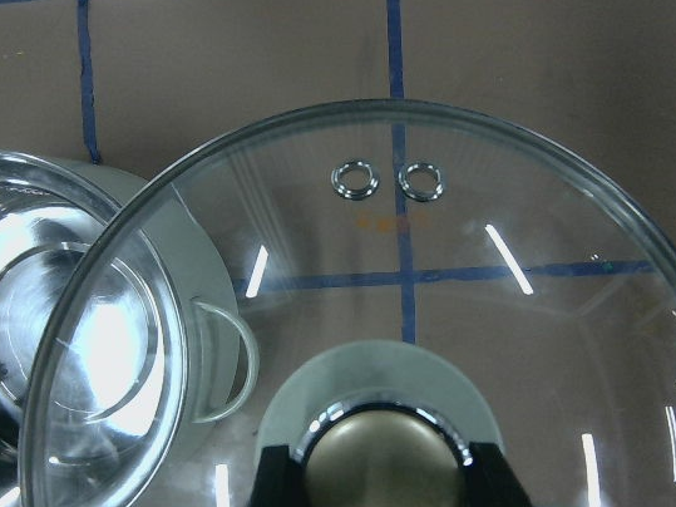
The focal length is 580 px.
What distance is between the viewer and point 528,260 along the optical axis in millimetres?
438

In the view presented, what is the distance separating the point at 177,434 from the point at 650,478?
294mm

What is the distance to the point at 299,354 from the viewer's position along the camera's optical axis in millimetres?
448

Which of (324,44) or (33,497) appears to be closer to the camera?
(33,497)

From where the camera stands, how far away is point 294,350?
1.471ft

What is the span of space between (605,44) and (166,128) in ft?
1.109

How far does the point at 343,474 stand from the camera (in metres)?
0.142

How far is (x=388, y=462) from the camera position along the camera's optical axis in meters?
0.142

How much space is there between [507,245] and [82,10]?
0.377 m

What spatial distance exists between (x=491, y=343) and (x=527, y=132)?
0.257m

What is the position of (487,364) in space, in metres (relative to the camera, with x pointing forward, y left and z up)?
(0.440, -0.113, -0.084)

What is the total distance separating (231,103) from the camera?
45.6 centimetres

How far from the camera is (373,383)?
0.168 m

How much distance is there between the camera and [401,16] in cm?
44.5

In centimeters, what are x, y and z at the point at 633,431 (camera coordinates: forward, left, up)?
(39.6, -20.2, -12.1)

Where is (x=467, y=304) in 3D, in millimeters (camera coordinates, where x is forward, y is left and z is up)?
(442, -98, -39)

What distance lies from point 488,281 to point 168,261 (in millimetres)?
236

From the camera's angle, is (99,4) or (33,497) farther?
(99,4)

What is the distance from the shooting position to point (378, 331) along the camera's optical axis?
44.8cm

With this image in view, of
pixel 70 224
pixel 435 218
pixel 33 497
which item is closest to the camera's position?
pixel 33 497

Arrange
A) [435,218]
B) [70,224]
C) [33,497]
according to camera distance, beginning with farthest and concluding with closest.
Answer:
[435,218]
[70,224]
[33,497]

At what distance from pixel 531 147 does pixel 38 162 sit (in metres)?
0.263
